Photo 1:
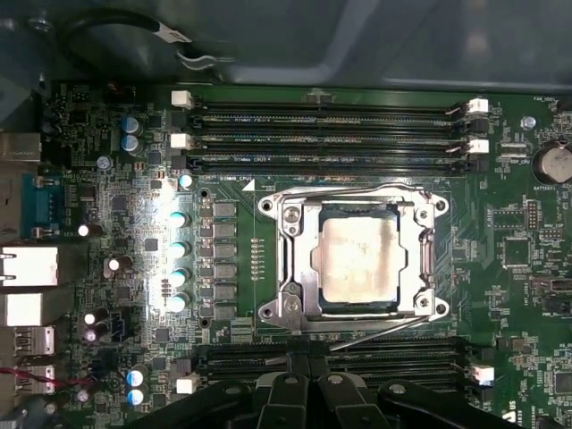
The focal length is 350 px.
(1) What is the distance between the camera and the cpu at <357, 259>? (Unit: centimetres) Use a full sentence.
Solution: The z-distance from the camera to the cpu at <357, 259> is 18.2 centimetres.
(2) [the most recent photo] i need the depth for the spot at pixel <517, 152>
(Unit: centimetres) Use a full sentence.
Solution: Relative to the camera, the spot at pixel <517, 152> sits at a depth of 19.8 centimetres.
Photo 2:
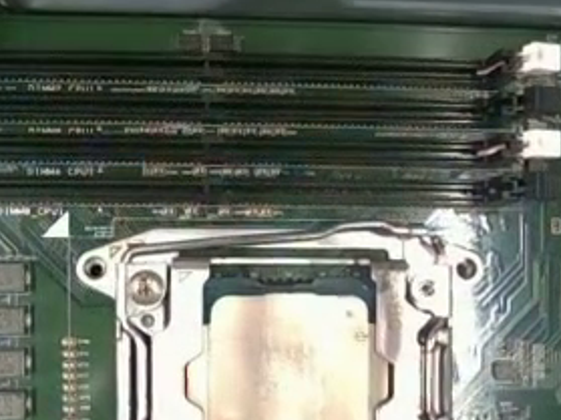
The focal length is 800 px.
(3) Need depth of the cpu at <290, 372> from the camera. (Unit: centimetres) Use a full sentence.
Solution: Relative to the camera, the cpu at <290, 372> sits at a depth of 19.3 centimetres.
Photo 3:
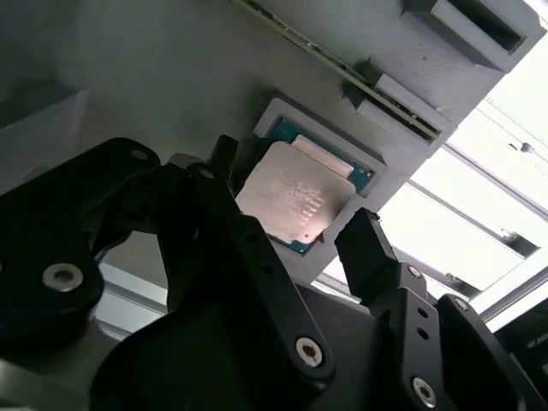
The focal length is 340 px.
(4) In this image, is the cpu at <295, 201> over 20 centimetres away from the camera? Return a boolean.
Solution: false
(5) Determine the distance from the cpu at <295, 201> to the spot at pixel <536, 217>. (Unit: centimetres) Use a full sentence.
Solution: A straight line from the cpu at <295, 201> to the spot at pixel <536, 217> would be 13.2 centimetres long.
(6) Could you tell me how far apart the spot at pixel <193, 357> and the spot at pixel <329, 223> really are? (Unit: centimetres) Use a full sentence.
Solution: The distance from the spot at pixel <193, 357> to the spot at pixel <329, 223> is 10.6 centimetres.
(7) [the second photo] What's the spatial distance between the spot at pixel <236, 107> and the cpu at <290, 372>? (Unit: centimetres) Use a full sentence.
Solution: From the spot at pixel <236, 107> to the cpu at <290, 372> it is 6.8 centimetres.
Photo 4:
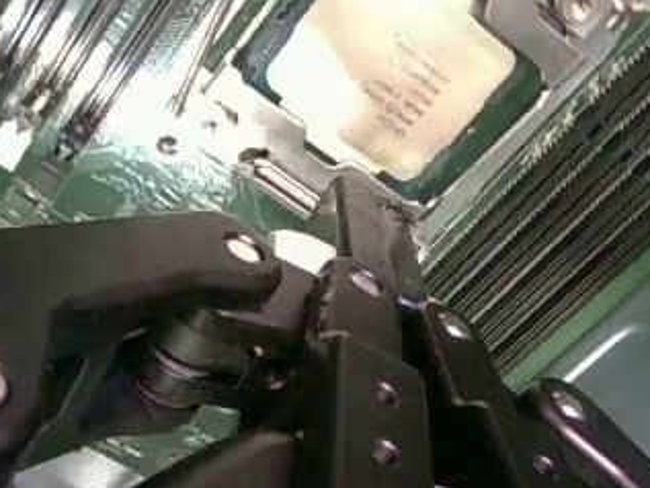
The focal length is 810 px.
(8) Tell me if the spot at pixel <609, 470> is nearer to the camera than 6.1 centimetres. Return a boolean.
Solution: false
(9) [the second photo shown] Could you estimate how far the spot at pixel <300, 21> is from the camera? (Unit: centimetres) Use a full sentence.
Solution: The depth at the spot at pixel <300, 21> is 21.1 centimetres.
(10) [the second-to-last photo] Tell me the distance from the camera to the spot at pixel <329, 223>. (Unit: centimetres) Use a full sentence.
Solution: The z-distance from the camera to the spot at pixel <329, 223> is 15.6 centimetres.
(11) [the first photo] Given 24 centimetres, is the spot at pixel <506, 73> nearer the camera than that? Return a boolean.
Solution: true
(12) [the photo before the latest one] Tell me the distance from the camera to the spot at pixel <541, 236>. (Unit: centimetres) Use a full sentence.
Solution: The depth of the spot at pixel <541, 236> is 18.3 centimetres.
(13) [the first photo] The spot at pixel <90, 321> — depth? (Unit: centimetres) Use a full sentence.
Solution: The spot at pixel <90, 321> is at a depth of 16.8 centimetres.
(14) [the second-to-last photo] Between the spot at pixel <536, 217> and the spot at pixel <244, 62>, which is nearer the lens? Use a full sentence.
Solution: Comparing how far the spot at pixel <244, 62> and the spot at pixel <536, 217> are from the camera, the nearer is the spot at pixel <244, 62>.
